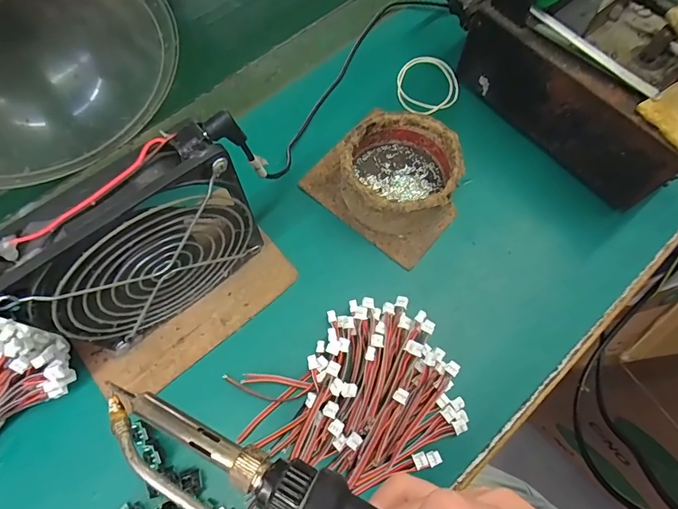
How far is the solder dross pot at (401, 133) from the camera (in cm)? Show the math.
Edge pixels: (339, 163), (464, 163)
True size ≈ 9.2 cm
Apparent size = 464 − 339 = 125 px
Focal length ≈ 410 px
Depth = focal length × true size / apparent size = 410 × 9.2 / 125 = 30.2 cm
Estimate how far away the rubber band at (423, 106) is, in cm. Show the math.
Edge pixels: (396, 88), (459, 88)
True size ≈ 5.5 cm
Apparent size = 459 − 396 = 63 px
Depth = focal length × true size / apparent size = 410 × 5.5 / 63 = 35.8 cm
